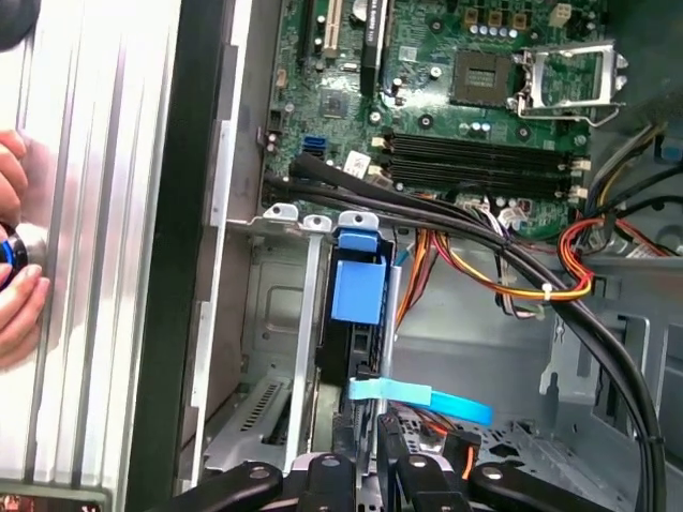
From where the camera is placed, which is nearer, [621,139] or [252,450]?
[252,450]

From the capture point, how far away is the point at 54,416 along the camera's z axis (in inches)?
13.81

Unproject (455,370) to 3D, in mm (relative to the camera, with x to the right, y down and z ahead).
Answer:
(92, 92, 341)

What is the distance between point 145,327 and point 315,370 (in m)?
0.074

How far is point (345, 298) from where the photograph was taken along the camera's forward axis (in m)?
0.185

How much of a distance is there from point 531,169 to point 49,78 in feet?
1.291

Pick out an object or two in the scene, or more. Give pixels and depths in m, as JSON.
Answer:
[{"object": "blue-railed silver metal disk", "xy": [357, 321], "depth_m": 0.186}]

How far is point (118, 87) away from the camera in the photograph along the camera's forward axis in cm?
34.7

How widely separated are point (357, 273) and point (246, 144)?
14.5 cm

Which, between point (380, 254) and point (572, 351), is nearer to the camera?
point (380, 254)

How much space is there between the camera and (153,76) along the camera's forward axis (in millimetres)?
348

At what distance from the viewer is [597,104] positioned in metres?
0.302

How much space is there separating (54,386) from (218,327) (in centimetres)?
20.1

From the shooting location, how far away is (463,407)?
6.91 inches

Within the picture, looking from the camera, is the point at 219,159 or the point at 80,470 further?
the point at 80,470

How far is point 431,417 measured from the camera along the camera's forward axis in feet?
0.725

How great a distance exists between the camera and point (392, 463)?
11.5cm

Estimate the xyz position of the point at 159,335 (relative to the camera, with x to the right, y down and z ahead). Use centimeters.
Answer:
(-7.4, 3.2, 17.0)
